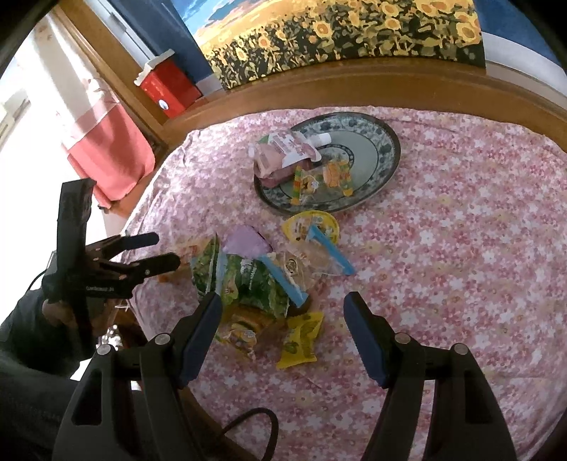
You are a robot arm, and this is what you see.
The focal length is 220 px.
Less than 8 inches between the lens and pixel [285, 401]? (yes/no) yes
How far away does the pink pouch at [286, 149] sit from the point where this was shot? roughly 9.3 inches
What is the distance between the camera and the yellow-lidded cup at [312, 225]? roughly 7.2 inches
Roughly how much farther back than the green bag at [247, 279] is the purple cup at [245, 241]? roughly 2.1 inches
